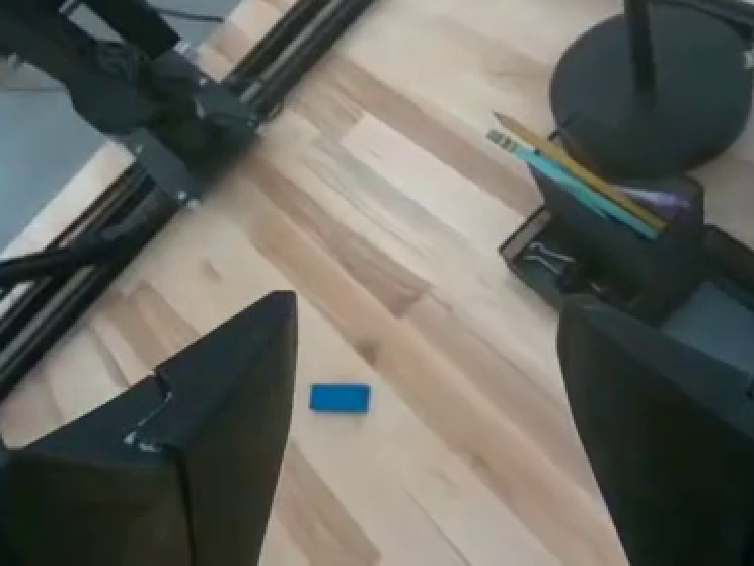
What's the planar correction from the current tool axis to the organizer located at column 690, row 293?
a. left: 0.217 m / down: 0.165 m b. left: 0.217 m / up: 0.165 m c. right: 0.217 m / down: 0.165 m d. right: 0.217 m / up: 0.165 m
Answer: c.
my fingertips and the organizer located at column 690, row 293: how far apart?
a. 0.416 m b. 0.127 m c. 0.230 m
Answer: a.
